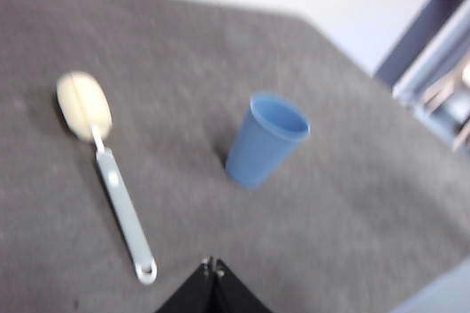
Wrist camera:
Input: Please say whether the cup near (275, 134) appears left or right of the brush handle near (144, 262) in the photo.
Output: right
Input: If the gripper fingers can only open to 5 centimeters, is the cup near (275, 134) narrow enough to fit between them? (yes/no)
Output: no
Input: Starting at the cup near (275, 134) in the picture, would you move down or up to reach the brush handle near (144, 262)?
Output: down
